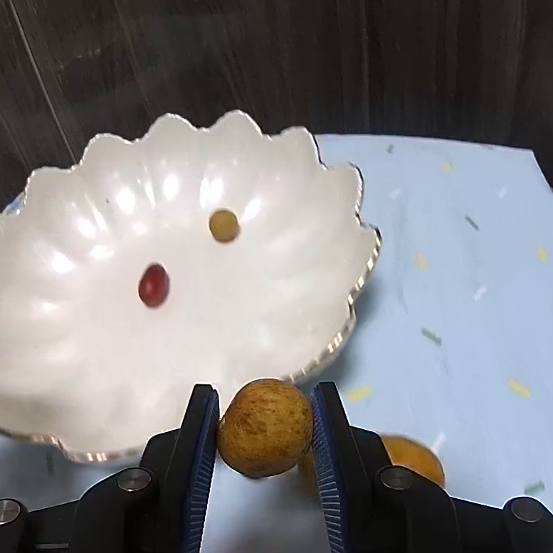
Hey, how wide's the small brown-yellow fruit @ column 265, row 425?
0.022 m.
